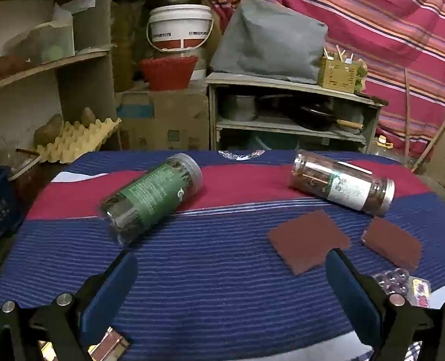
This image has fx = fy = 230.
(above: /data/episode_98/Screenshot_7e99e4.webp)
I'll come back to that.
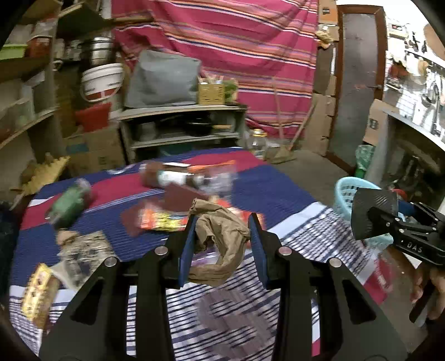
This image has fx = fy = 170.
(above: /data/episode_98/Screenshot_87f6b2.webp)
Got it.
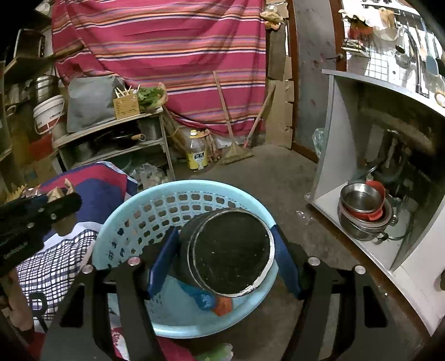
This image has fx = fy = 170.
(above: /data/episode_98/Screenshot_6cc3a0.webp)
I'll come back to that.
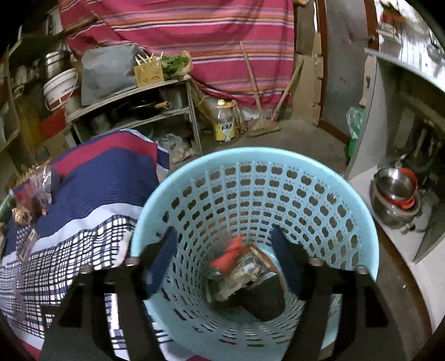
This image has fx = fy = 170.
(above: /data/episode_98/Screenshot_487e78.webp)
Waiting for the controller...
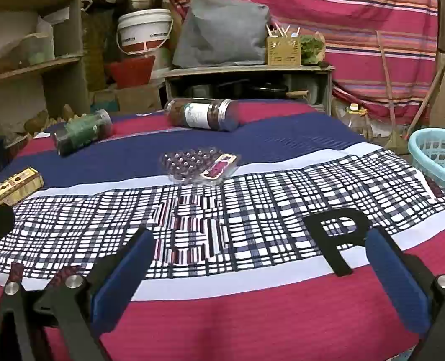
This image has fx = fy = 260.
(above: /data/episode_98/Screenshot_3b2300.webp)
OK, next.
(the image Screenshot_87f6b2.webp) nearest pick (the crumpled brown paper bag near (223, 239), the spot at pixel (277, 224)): crumpled brown paper bag near (223, 239)
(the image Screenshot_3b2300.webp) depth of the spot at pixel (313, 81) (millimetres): 1065
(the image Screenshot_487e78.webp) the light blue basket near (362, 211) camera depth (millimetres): 144
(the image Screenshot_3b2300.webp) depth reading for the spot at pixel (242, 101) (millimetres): 577
